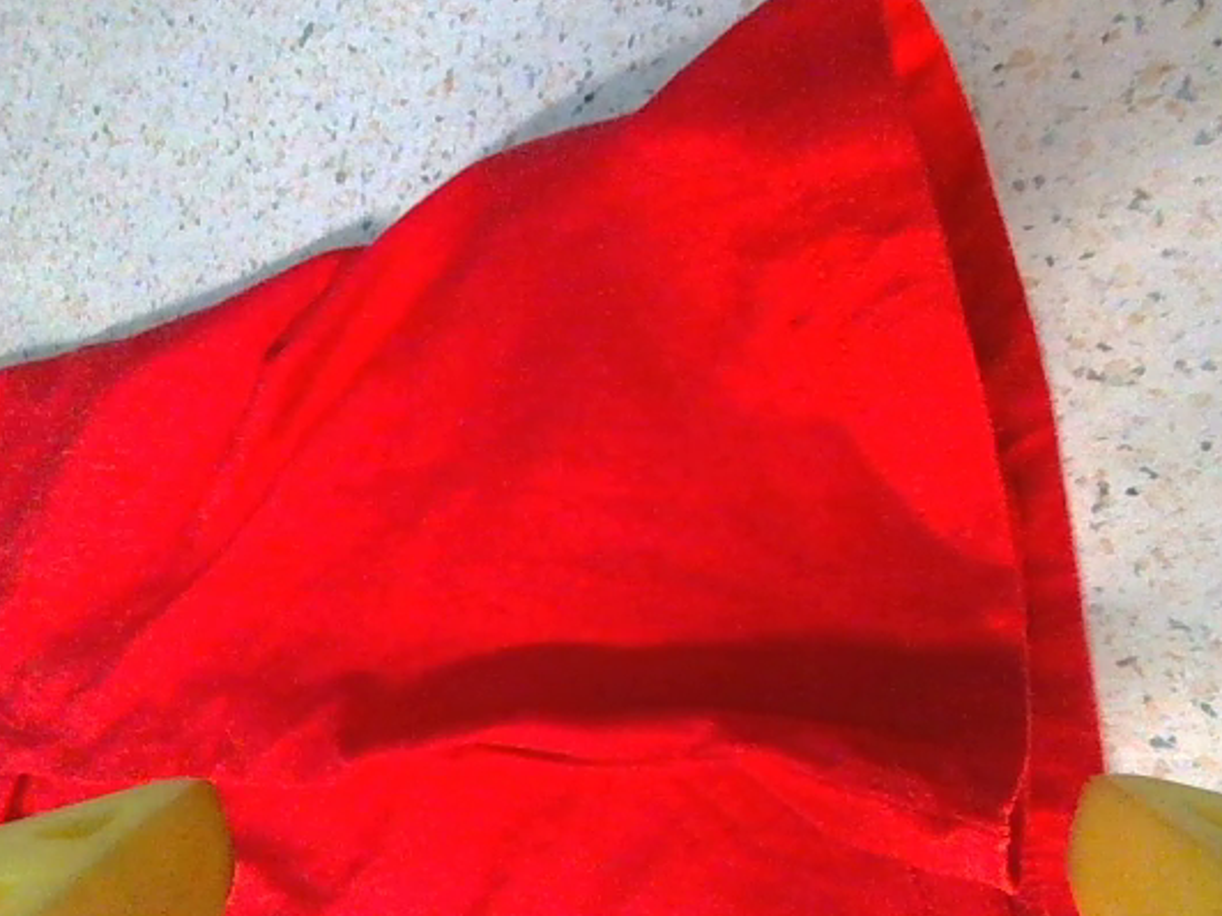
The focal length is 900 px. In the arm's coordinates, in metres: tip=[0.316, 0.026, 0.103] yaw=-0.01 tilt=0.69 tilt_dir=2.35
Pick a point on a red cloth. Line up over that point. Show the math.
Red cloth: at (581, 560)
Where the gripper would land: (873, 682)
Gap right in the picture ≈ -0.064 m
Gap up in the picture ≈ 0.019 m
Picture right, in the arm's axes = (cos(yaw), sin(yaw)) = (cos(-0.01), sin(-0.01)) = (1.000, -0.010)
Picture up, in the arm's axes = (-sin(yaw), cos(yaw)) = (0.010, 1.000)
Move = gap right × picture right + gap up × picture up = -0.064 × (1.000, -0.010) + 0.019 × (0.010, 1.000) = (-0.064, 0.020) m
Goal = tip + move = (0.316, 0.026) + (-0.064, 0.020) = (0.252, 0.046) m
Distance to move = √((-0.064)² + 0.020²) = 0.067 m
Lined up before moving (within 0.02 m)? 0.067 ≥ 0.02, so no
